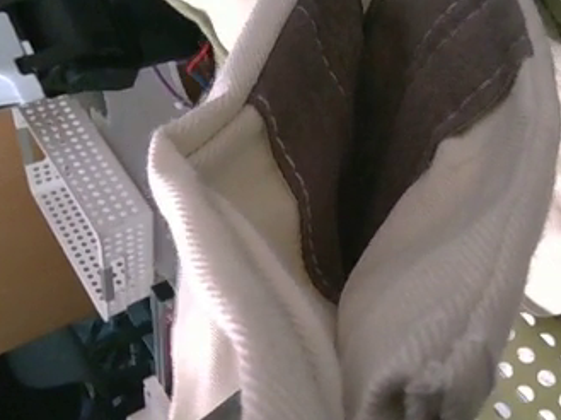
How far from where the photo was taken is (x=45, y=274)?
4.683 ft

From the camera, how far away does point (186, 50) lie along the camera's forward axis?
569 mm

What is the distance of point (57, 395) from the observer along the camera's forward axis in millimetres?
2794

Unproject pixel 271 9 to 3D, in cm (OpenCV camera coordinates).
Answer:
(-0.1, -3.7, 12.7)

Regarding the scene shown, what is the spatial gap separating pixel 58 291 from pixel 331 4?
145.8 cm

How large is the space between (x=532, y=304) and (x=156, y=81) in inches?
20.42

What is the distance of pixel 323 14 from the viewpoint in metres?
0.137

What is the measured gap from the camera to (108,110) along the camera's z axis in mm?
924

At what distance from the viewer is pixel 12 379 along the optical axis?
273.4 centimetres

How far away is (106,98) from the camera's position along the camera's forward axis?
0.910 m

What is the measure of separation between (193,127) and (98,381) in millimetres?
3055

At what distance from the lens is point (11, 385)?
8.926 ft

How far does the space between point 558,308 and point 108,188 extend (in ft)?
2.324

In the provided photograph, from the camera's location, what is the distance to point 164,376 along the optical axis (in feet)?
3.615

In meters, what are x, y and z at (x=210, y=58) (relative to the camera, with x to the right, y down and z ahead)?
(-0.058, -0.128, 0.585)

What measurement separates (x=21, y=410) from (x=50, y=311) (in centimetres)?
139.8

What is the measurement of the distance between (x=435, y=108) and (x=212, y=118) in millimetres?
45

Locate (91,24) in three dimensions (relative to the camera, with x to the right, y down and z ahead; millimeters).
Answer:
(-137, -135, 510)
